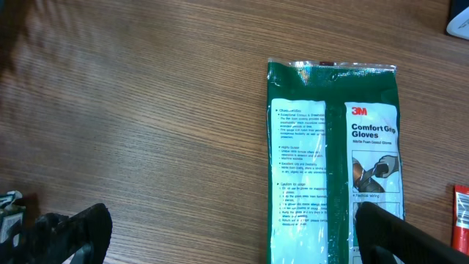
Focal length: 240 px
How much does the wrist need to advance for the fingertips to be even with the package near 334,158? Answer in cm.
11.8 cm

Which direction and how far sideways to align the fingertips with the package near 334,158? Answer in cm.
right: 9.3 cm

